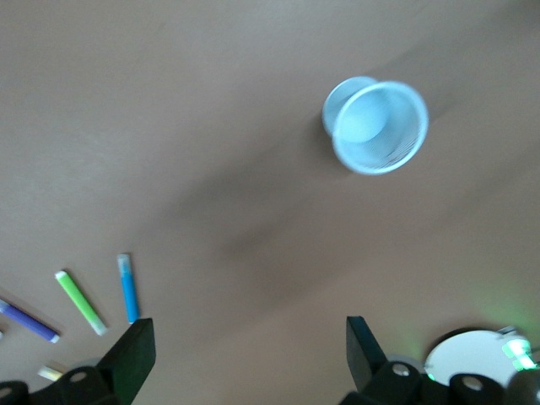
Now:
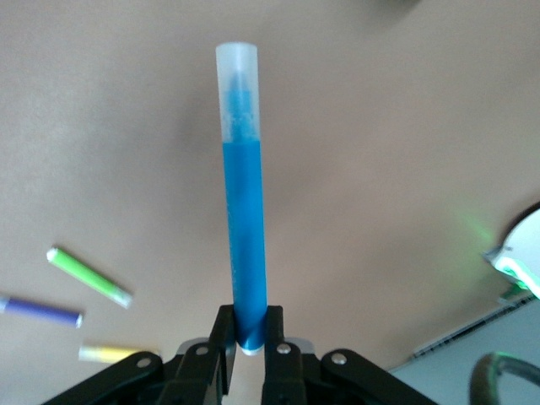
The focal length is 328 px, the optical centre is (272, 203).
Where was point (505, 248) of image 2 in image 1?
[427, 365]
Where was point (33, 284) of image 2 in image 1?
[32, 297]
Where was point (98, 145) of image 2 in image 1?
[126, 204]
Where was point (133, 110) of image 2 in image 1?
[159, 188]
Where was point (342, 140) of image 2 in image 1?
[301, 243]
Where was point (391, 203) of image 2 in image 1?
[334, 301]
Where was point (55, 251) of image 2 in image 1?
[62, 274]
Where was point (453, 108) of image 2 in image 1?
[385, 239]
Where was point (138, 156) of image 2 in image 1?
[152, 218]
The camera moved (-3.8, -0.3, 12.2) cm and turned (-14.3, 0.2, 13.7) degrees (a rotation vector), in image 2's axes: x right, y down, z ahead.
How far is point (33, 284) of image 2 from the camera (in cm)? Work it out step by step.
Same point in image 1: (32, 297)
Lens distortion: small
With the camera's turn undone = (32, 297) rotated by (14.3, -0.2, -13.7) degrees = (62, 264)
Shift in x = 62 − 33 = 29 px
Pixels from centre = 62 − 272 = -210 px
Depth = (focal length × move right − pixels from centre × move ahead) ÷ shift = (328 × (-3.8) − (-210) × 12.2) ÷ 29 = (-1246.4 − (-2562)) ÷ 29 = 1315.6 ÷ 29 = 45.4 cm
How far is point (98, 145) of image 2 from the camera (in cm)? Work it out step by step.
Same point in image 1: (126, 204)
Lens distortion: small
With the camera's turn undone = (126, 204) rotated by (14.3, -0.2, -13.7) degrees = (117, 157)
Shift in x = 117 − 98 = 19 px
Pixels from centre = 117 − 272 = -155 px
Depth = (focal length × move right − pixels from centre × move ahead) ÷ shift = (328 × (-3.8) − (-155) × 12.2) ÷ 19 = (-1246.4 − (-1891)) ÷ 19 = 644.6 ÷ 19 = 33.9 cm
